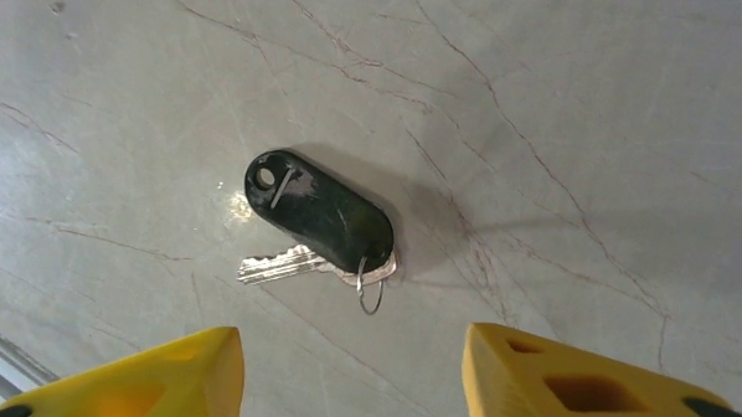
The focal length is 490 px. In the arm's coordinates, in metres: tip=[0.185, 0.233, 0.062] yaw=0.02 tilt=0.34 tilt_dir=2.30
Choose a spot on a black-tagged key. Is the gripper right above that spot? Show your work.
Black-tagged key: at (321, 211)
Going straight down, the gripper lands at: (389, 257)
Gap right in the picture ≈ -0.019 m
Gap up in the picture ≈ 0.012 m
Picture right, in the arm's axes = (cos(yaw), sin(yaw)) = (cos(0.02), sin(0.02)) = (1.000, 0.020)
Picture up, in the arm's axes = (-sin(yaw), cos(yaw)) = (-0.020, 1.000)
Move = gap right × picture right + gap up × picture up = -0.019 × (1.000, 0.020) + 0.012 × (-0.020, 1.000) = (-0.019, 0.012) m
Goal = tip + move = (0.185, 0.233) + (-0.019, 0.012) = (0.166, 0.245) m
Length of the move = √((-0.019)² + 0.012²) = 0.022 m
Lined up (within 0.02 m)? 0.022 ≥ 0.02, so no
